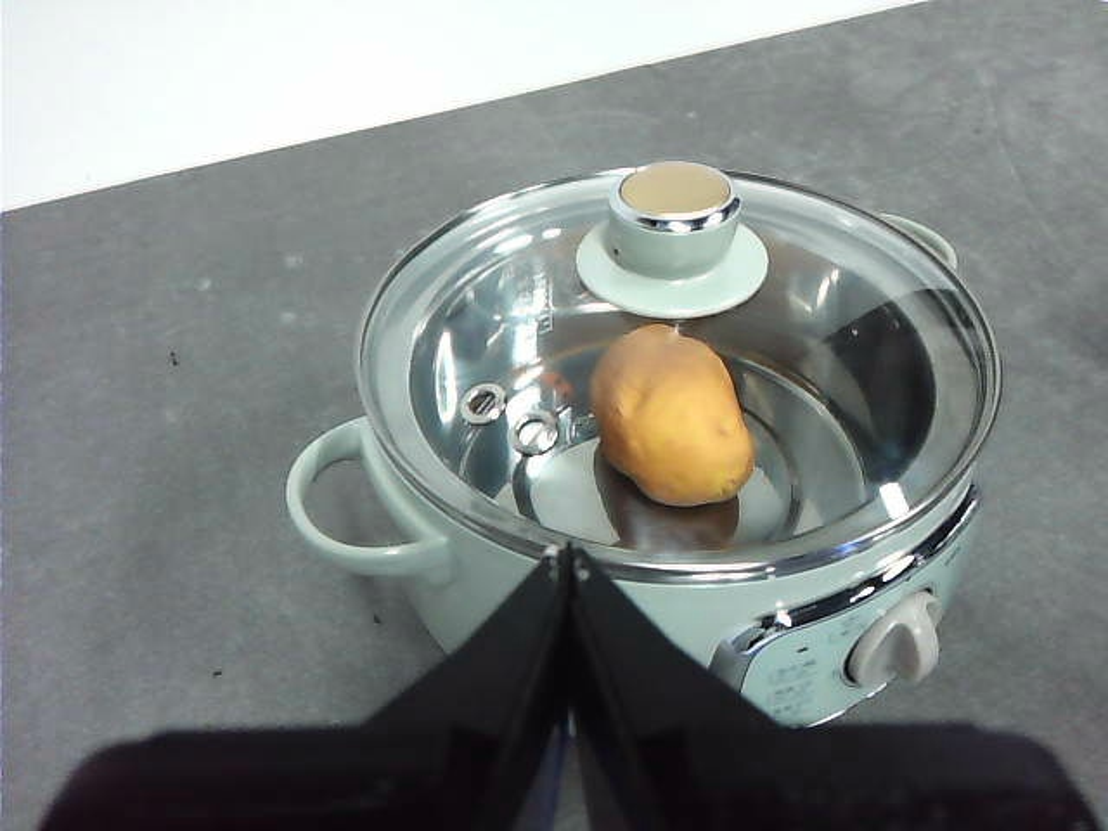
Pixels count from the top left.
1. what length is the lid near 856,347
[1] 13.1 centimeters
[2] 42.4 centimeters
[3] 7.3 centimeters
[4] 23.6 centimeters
4
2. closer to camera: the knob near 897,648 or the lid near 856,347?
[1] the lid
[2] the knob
2
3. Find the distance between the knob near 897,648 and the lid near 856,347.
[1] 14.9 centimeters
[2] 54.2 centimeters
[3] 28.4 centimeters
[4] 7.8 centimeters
1
